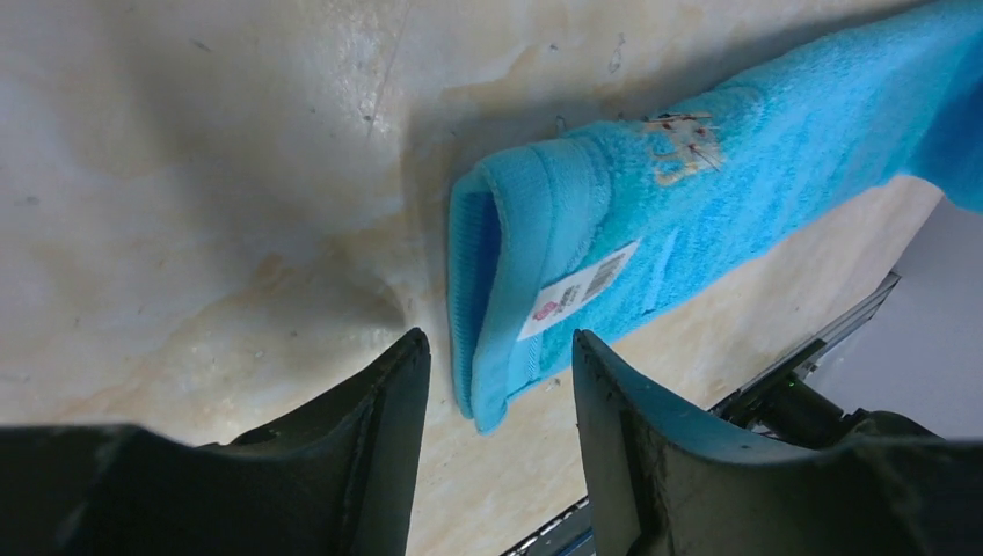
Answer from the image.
**The blue towel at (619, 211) sideways from the fingers: how far (millimeters)?**
33 mm right

**What is the current distance between the fingertips and the barcode tag (millimeters)?**
25 mm

**how far in front of the tool tip is the blue towel, along the approach
Give it in millimeters.**
21 mm

